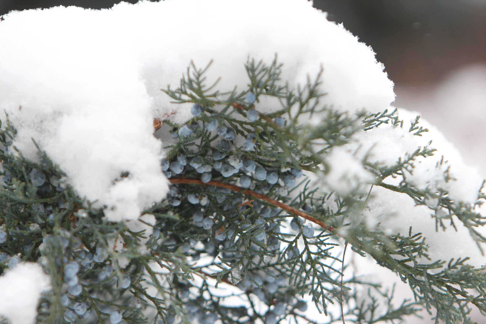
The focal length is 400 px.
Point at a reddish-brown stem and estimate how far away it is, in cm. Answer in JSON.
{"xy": [257, 196], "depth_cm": 18.5}
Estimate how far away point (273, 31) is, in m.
0.166
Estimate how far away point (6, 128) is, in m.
0.156
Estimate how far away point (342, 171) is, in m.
0.138
